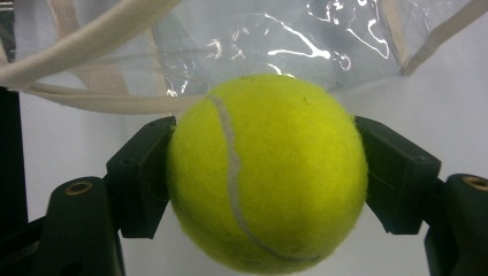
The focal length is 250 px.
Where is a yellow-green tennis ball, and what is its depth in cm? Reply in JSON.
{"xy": [268, 169], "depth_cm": 6.6}
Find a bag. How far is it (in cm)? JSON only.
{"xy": [131, 56], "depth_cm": 26.1}
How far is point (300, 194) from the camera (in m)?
0.065
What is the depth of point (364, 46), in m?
0.249
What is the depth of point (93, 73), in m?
0.114
